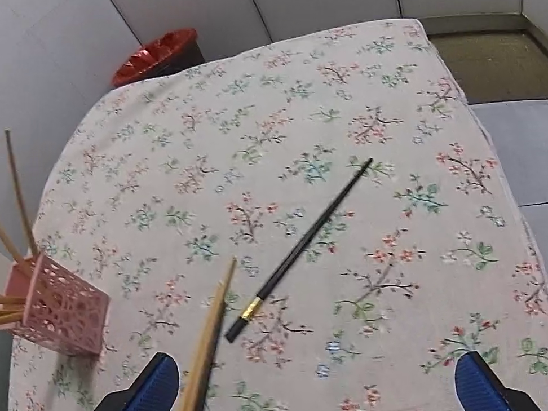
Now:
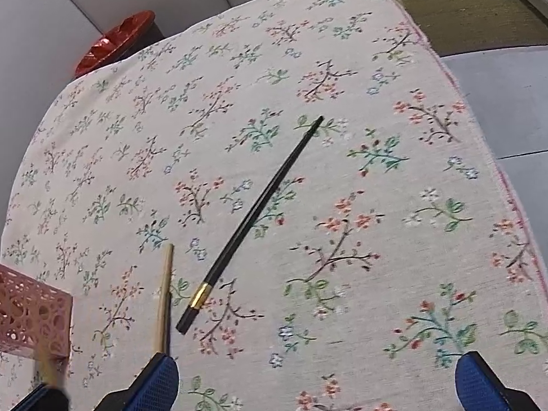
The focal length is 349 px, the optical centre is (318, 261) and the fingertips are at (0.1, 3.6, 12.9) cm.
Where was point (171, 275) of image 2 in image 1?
[228, 288]
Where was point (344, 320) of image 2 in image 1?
[386, 339]
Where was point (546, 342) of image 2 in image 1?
out of view
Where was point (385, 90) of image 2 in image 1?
[429, 141]
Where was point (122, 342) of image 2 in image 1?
[163, 345]
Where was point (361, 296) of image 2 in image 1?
[402, 319]
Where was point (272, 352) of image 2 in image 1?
[319, 363]
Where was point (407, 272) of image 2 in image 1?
[443, 301]
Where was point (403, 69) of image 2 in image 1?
[445, 123]
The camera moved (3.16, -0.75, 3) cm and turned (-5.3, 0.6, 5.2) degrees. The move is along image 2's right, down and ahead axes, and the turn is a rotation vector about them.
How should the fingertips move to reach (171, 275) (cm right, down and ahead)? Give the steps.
In image 1: (228, 288)
Lens distortion: too large to triangulate
Depth by eye ≈ 25.8 cm
Right of the camera ≈ -11.7 cm
Down from the camera ≈ 1.1 cm
Offset = (right, down, depth) - fingertips = (-11.7, 1.1, 25.8) - (0.1, 3.6, 12.9) = (-11.8, -2.5, 12.9) cm
Between the fingers? no
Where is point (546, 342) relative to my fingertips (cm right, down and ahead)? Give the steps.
In image 1: out of view, so can't triangulate
Depth by eye ≈ 15.4 cm
Right of the camera ≈ 12.2 cm
Down from the camera ≈ 4.3 cm
Offset = (right, down, depth) - fingertips = (12.2, 4.3, 15.4) - (0.1, 3.6, 12.9) = (12.1, 0.7, 2.5) cm
Between the fingers? no
